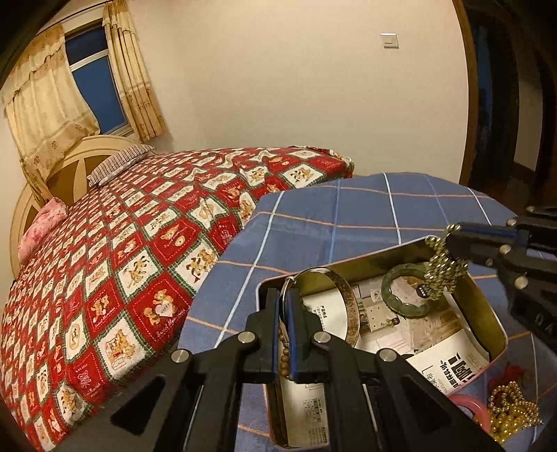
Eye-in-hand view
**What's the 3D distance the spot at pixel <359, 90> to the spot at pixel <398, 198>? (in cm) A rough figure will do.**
111cm

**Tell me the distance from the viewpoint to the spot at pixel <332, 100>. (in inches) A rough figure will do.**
45in

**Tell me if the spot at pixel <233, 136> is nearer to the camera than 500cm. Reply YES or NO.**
YES

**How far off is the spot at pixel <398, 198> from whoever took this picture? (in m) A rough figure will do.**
0.32m

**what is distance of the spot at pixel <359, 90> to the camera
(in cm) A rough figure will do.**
100cm

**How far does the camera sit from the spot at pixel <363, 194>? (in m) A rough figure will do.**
0.34m

